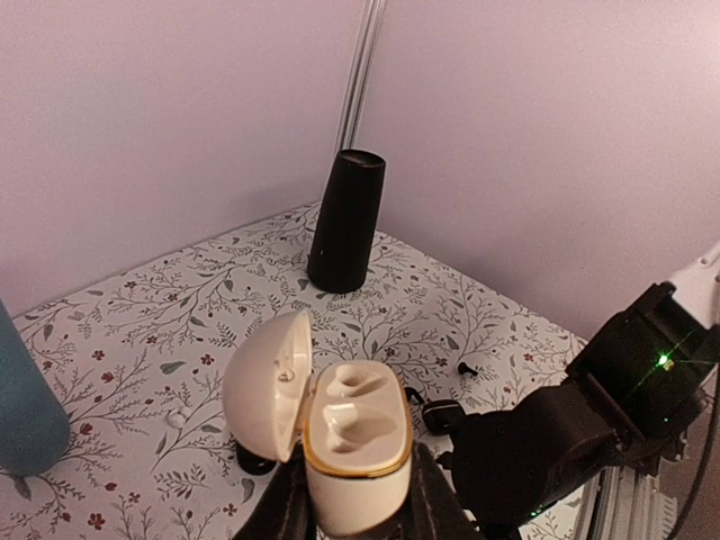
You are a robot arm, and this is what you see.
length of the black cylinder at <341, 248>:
218 millimetres
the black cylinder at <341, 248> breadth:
84 millimetres
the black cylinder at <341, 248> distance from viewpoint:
563 millimetres
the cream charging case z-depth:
77 millimetres
